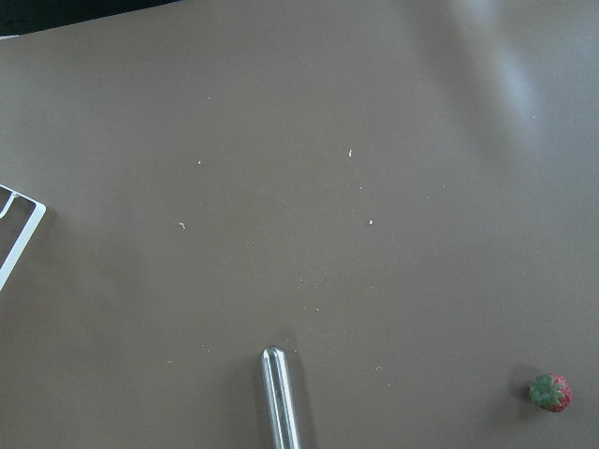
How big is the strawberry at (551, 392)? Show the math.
Physical size ≈ 3.0 cm
Opposite edges: (551, 373), (551, 411)
Size in the image = 411 - 373 = 38 px
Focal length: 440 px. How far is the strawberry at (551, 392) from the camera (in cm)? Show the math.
Distance from the camera = focal length · physical size / size in the image = 440 · 3.0 / 38 = 34.7 cm
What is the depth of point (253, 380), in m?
0.39
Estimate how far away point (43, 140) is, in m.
0.42
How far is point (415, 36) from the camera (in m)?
0.45
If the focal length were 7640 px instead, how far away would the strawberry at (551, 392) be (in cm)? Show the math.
Distance from the camera = focal length · physical size / size in the image = 7640 · 3.0 / 38 = 603.2 cm
